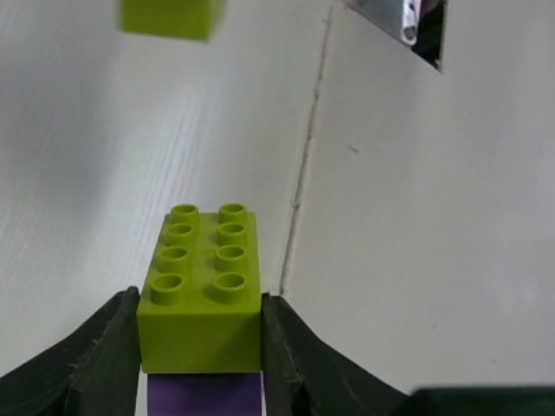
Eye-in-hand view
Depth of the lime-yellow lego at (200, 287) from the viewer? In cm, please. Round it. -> approximately 14 cm
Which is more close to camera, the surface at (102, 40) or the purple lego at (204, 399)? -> the purple lego at (204, 399)
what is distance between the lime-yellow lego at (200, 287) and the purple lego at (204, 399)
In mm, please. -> approximately 30 mm
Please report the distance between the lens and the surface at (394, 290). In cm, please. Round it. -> approximately 44 cm
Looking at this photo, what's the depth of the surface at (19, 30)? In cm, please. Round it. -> approximately 31 cm
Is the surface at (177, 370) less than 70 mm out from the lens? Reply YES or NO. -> NO
